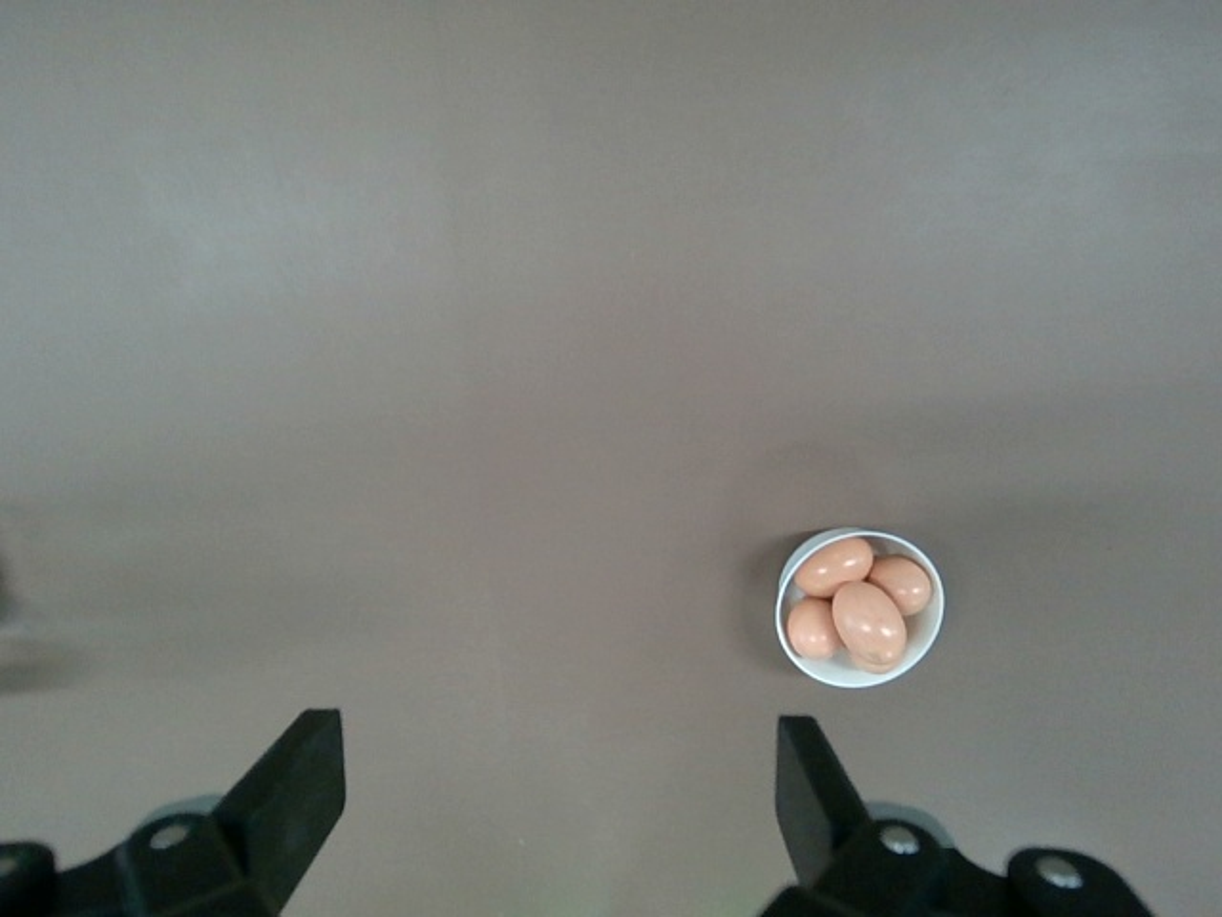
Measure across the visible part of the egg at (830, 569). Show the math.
Actual span ≈ 5.7 cm
Opposite edges: (799, 586), (871, 548)
Span in pixels = √((871 - 799)² + (586 - 548)²) = 81 px
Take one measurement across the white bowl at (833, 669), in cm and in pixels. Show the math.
Actual span ≈ 11.8 cm
Opposite edges: (776, 607), (944, 607)
Span in pixels = 944 - 776 = 168 px
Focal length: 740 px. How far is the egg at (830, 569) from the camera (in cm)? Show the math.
Distance from the camera = focal length · actual span / span in pixels = 740 · 5.7 / 81 = 52.1 cm
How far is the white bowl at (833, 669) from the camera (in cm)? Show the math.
Distance from the camera = focal length · actual span / span in pixels = 740 · 11.8 / 168 = 52.0 cm
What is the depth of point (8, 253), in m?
0.509
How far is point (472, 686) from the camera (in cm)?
58.0
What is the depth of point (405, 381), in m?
0.526
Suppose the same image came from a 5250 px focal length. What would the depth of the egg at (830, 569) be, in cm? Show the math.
Distance from the camera = focal length · actual span / span in pixels = 5250 · 5.7 / 81 = 369.4 cm
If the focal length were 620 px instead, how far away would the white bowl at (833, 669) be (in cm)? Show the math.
Distance from the camera = focal length · actual span / span in pixels = 620 · 11.8 / 168 = 43.5 cm
